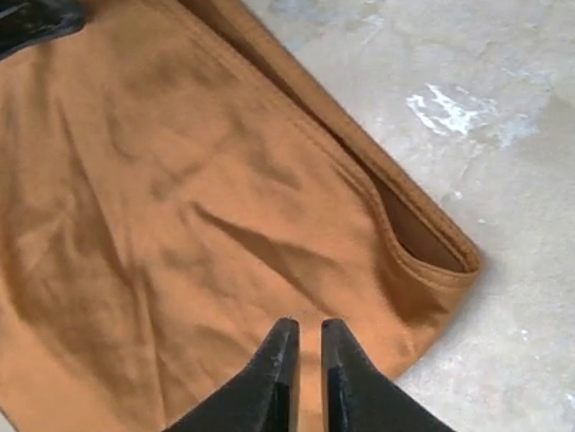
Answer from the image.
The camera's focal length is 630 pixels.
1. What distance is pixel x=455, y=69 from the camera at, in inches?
8.3
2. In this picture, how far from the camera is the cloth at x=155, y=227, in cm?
29.0
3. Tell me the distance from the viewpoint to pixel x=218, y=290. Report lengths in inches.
10.8
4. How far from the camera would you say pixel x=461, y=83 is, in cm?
21.1
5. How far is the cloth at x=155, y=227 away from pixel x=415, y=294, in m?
0.127
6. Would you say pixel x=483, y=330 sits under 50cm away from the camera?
Yes.
